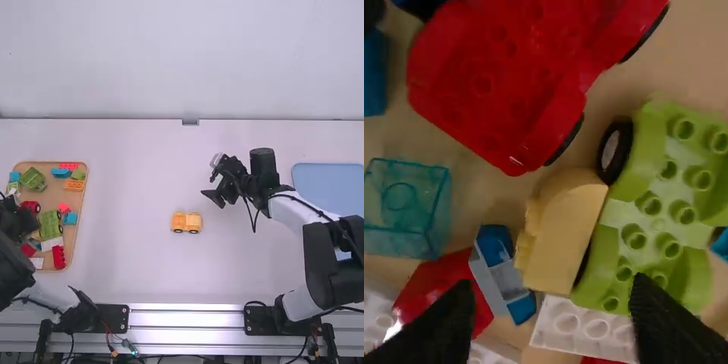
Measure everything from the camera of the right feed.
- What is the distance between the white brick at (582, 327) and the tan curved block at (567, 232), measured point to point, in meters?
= 0.061
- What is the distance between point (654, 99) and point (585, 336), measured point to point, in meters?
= 0.119
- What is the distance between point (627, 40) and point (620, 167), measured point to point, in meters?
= 0.044
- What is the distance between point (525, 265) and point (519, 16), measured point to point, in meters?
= 0.093
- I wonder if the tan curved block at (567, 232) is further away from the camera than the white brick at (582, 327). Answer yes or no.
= No
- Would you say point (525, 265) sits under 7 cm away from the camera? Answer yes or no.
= No
